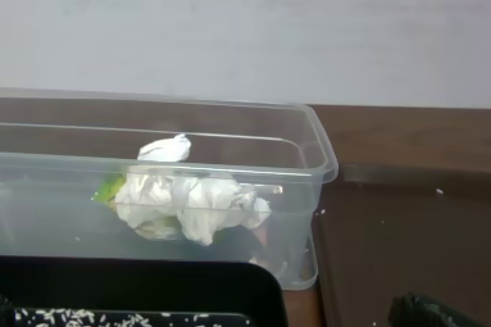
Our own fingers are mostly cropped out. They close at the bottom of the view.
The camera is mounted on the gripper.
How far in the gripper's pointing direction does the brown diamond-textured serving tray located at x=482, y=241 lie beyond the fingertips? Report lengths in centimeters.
About 22.5 centimeters
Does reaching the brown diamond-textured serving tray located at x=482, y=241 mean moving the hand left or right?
Right
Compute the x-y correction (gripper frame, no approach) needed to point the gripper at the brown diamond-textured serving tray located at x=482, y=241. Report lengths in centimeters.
24.5 centimeters to the right, 14.4 centimeters down
